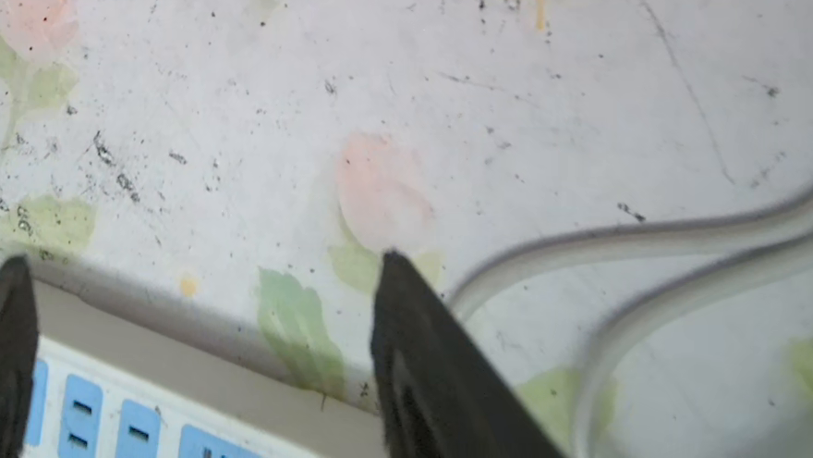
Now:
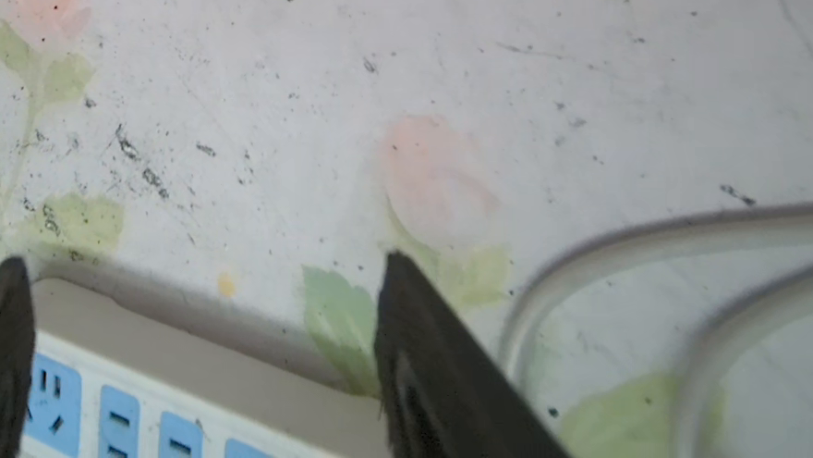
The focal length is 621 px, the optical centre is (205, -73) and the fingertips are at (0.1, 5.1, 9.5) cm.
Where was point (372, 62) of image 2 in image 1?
[332, 84]
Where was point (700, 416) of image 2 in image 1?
[595, 405]
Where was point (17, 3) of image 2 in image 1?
[8, 13]
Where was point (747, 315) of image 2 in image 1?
[635, 316]
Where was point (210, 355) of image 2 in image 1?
[171, 350]
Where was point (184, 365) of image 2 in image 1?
[148, 357]
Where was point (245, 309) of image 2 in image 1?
[204, 308]
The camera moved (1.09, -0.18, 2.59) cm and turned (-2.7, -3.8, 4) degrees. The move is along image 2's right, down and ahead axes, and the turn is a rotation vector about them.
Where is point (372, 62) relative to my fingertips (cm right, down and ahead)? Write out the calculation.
In image 1: (332, 84)
Lens distortion: small, but non-square pixels can throw off triangulation
Depth ~ 20.7 cm
Right of the camera ~ 5.6 cm
Down from the camera ~ 4.2 cm
From the fingertips = (right, down, depth) - fingertips = (5.6, 4.2, 20.7) - (0.1, 5.1, 9.5) = (5.5, -0.9, 11.2) cm
If I closed now, would that point be between the fingertips? no
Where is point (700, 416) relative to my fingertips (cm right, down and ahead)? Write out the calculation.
In image 1: (595, 405)
Lens distortion: small
With the camera's turn undone = (595, 405) rotated by (2.7, 3.8, -4) degrees = (673, 351)
Parallax in y = 351 - 416 = -65 px
Pixels from centre = 351 - (-73) = 424 px
Depth = (focal length * move down - pixels from centre * move ahead) / parallax = (621 * (-0.18) - 424 * 2.59) / (-65) = (-111.78 - 1098.16) / (-65) = -1209.94 / (-65) = 18.6 cm
Right of the camera ~ 14.9 cm
Down from the camera ~ 13.6 cm
From the fingertips = (right, down, depth) - fingertips = (14.9, 13.6, 18.6) - (0.1, 5.1, 9.5) = (14.8, 8.5, 9.1) cm
If I closed now, would that point be between the fingertips? no
